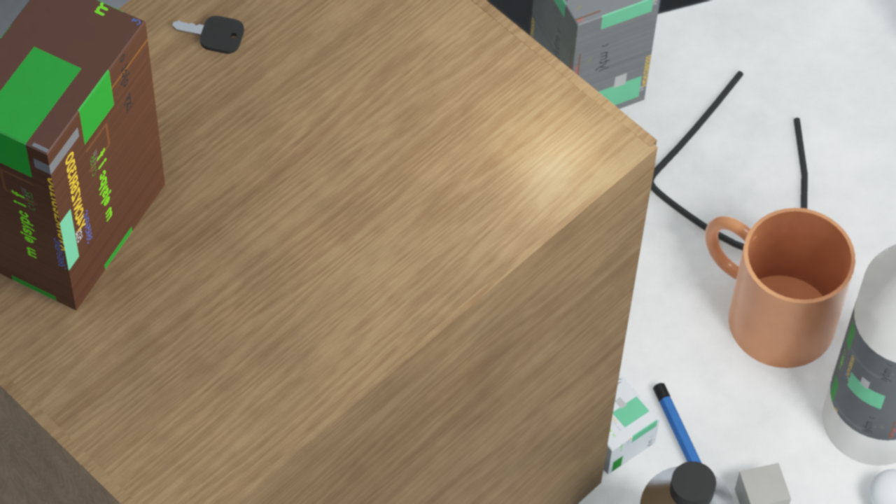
Given the mug located at (x=790, y=269) and the key located at (x=215, y=33), return the one farther from the camera.
Answer:
Of the mug located at (x=790, y=269) and the key located at (x=215, y=33), the one with the larger depth is the mug.
By how much does the camera's distance to the spot at pixel (x=663, y=3) exceed its distance to the spot at pixel (x=600, y=269)? Measure in feet. No need to be exact.
Answer:
Relative to the camera, the spot at pixel (x=663, y=3) is deeper than the spot at pixel (x=600, y=269) by 6 feet.
From this vantage point, how far off is the spot at pixel (x=633, y=268)? Measure in feet. No need to be exact.
Answer:
From the viewpoint of this photo, the spot at pixel (x=633, y=268) is 5 feet away.
I'm wondering how far the key located at (x=215, y=33) is from the mug located at (x=790, y=269). Measure in feet. No need to be exact.
Answer:
The distance separating the mug located at (x=790, y=269) and the key located at (x=215, y=33) is roughly 2 feet.
What's the z-distance of the spot at pixel (x=407, y=178) from the camera? Measure in feet. No need to be exact.
Answer:
Seen from the camera, the spot at pixel (x=407, y=178) lies at a depth of 5 feet.
i need the depth for the spot at pixel (x=650, y=35)
Measure in feet. No need to be exact.
Answer:
The distance from the camera to the spot at pixel (x=650, y=35) is 7 feet.
Of the spot at pixel (x=532, y=321) and the spot at pixel (x=694, y=203), which lies nearer to the camera?
Answer:
Between the spot at pixel (x=532, y=321) and the spot at pixel (x=694, y=203), the lens is nearest to the spot at pixel (x=532, y=321).
